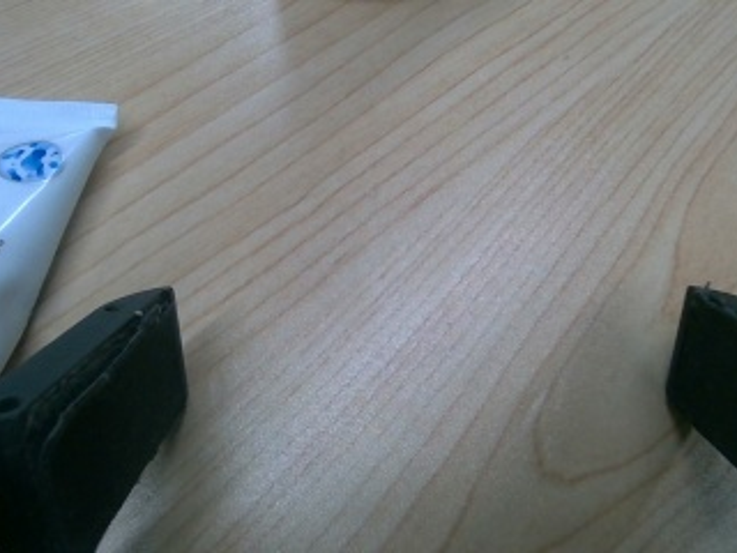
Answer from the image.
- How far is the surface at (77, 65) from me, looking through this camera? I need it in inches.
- 5.4 inches
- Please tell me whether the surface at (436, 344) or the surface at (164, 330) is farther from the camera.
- the surface at (436, 344)
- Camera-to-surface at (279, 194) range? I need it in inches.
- 4.6 inches
